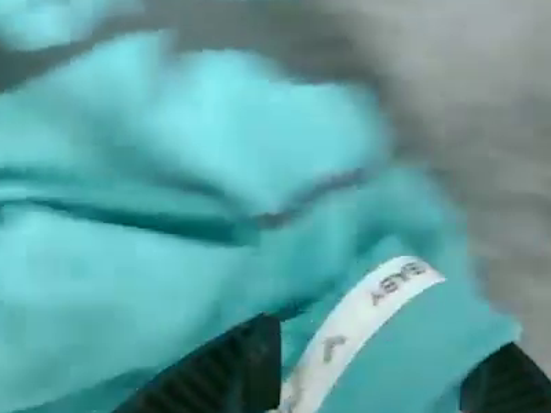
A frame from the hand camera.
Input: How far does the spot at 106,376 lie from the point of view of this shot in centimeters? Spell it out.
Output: Fourteen centimetres.
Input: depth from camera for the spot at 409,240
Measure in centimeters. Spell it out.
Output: Thirteen centimetres.
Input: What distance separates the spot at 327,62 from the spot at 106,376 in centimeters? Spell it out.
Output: Eight centimetres.
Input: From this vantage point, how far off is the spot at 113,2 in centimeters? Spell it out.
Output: Twelve centimetres.
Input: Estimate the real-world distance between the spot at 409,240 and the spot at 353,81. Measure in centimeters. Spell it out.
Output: Three centimetres.
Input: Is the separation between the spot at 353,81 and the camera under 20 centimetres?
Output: Yes.
